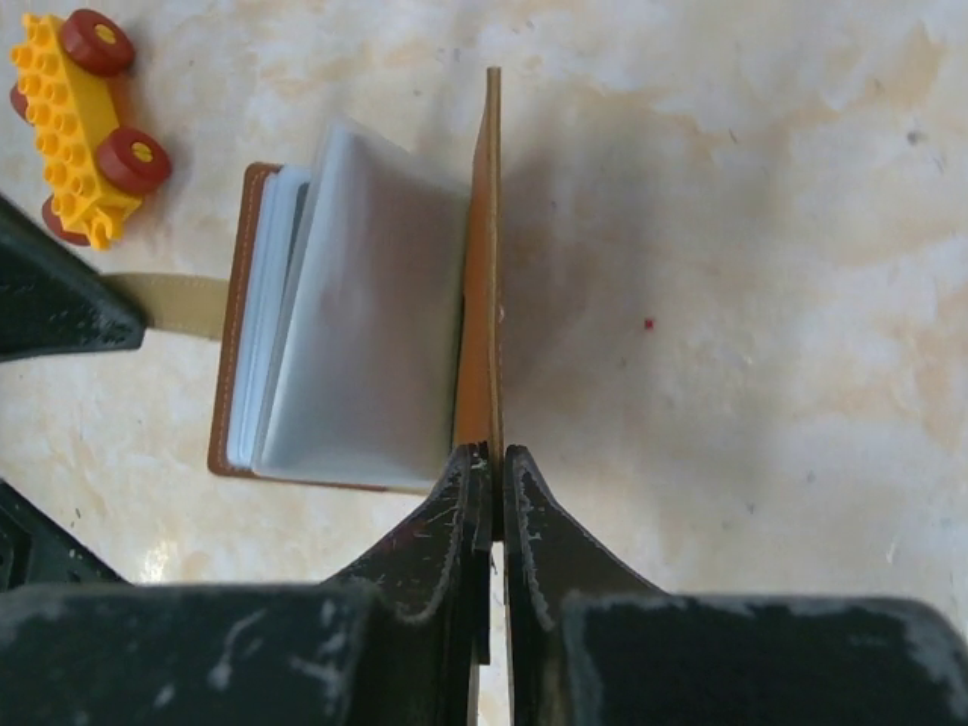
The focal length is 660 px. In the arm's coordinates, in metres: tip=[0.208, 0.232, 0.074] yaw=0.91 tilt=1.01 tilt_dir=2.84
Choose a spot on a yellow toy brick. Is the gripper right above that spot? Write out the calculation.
Yellow toy brick: pixel (106, 165)
Going straight down, the gripper lands at: (596, 442)
Error right in the image ≈ -0.211 m
Error up in the image ≈ 0.111 m
Image right, in the arm's axes = (cos(yaw), sin(yaw)) = (cos(0.91), sin(0.91)) = (0.614, 0.790)
Image up, in the arm's axes = (-sin(yaw), cos(yaw)) = (-0.790, 0.614)
Move = error right × image right + error up × image up = -0.211 × (0.614, 0.790) + 0.111 × (-0.790, 0.614) = (-0.217, -0.099) m
Target = tip + move = (0.208, 0.232) + (-0.217, -0.099) = (-0.009, 0.133) m
Distance to move = √((-0.217)² + (-0.099)²) = 0.239 m
Lined up (within 0.02 m)? 0.239 ≥ 0.02, so no
